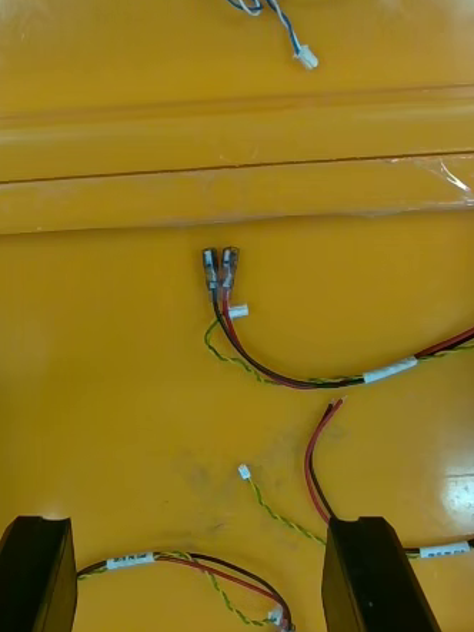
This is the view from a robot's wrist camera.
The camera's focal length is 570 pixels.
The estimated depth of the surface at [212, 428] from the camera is 26.1 cm.
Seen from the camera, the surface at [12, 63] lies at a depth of 20.3 cm.
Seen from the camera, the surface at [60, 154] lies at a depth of 15.6 cm.
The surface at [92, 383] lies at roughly 25.1 cm from the camera.
